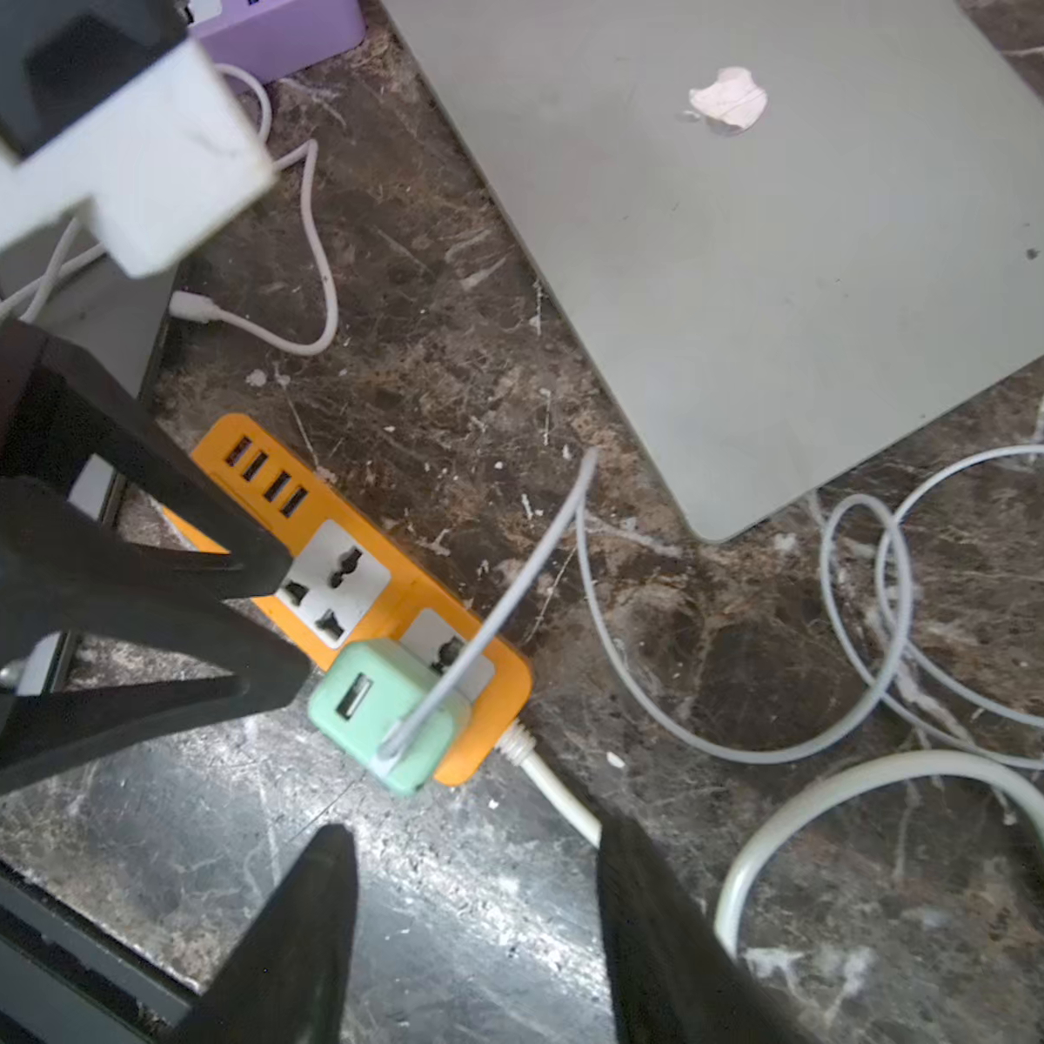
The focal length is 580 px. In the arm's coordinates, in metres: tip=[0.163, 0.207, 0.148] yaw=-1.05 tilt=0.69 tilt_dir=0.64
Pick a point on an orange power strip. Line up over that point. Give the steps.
Orange power strip: pixel (503, 715)
Where the gripper would land: (513, 746)
Offset right in the picture ≈ -0.003 m
Offset up in the picture ≈ 0.011 m
Picture right, in the arm's axes = (cos(yaw), sin(yaw)) = (cos(-1.05), sin(-1.05)) = (0.498, -0.867)
Picture up, in the arm's axes = (-sin(yaw), cos(yaw)) = (0.867, 0.498)
Move = offset right × picture right + offset up × picture up = -0.003 × (0.498, -0.867) + 0.011 × (0.867, 0.498) = (0.008, 0.008) m
Goal = tip + move = (0.163, 0.207) + (0.008, 0.008) = (0.171, 0.215) m
Distance to move = √(0.008² + 0.008²) = 0.011 m
Lined up before moving (within 0.02 m)? 0.011 < 0.02, so yes
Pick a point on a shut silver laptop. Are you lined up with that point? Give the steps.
Shut silver laptop: pixel (772, 254)
Where the gripper would land: (513, 746)
Offset right in the picture ≈ 0.108 m
Offset up in the picture ≈ 0.181 m
Picture right, in the arm's axes = (cos(yaw), sin(yaw)) = (cos(-1.05), sin(-1.05)) = (0.498, -0.867)
Picture up, in the arm's axes = (-sin(yaw), cos(yaw)) = (0.867, 0.498)
Move = offset right × picture right + offset up × picture up = 0.108 × (0.498, -0.867) + 0.181 × (0.867, 0.498) = (0.211, -0.003) m
Goal = tip + move = (0.163, 0.207) + (0.211, -0.003) = (0.374, 0.204) m
Distance to move = √(0.211² + (-0.003)²) = 0.211 m
Lined up (within 0.02 m)? 0.211 ≥ 0.02, so no
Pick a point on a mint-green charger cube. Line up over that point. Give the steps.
Mint-green charger cube: pixel (385, 715)
Where the gripper would land: (513, 746)
Offset right in the picture ≈ -0.034 m
Offset up in the picture ≈ 0.014 m
Picture right, in the arm's axes = (cos(yaw), sin(yaw)) = (cos(-1.05), sin(-1.05)) = (0.498, -0.867)
Picture up, in the arm's axes = (-sin(yaw), cos(yaw)) = (0.867, 0.498)
Move = offset right × picture right + offset up × picture up = -0.034 × (0.498, -0.867) + 0.014 × (0.867, 0.498) = (-0.005, 0.036) m
Goal = tip + move = (0.163, 0.207) + (-0.005, 0.036) = (0.158, 0.243) m
Distance to move = √((-0.005)² + 0.036²) = 0.036 m
Lined up before moving (within 0.02 m)? 0.036 ≥ 0.02, so no
